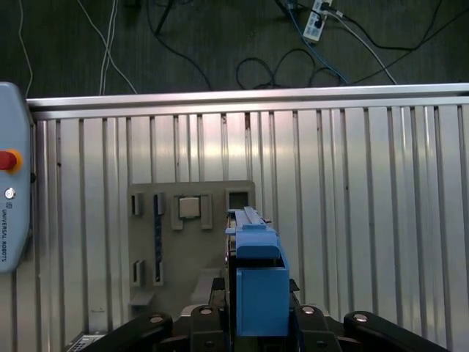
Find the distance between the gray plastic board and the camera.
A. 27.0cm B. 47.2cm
B. 47.2cm
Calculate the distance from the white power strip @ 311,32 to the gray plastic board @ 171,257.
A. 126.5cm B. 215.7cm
A. 126.5cm
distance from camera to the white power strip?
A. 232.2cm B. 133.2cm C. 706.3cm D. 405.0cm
B. 133.2cm
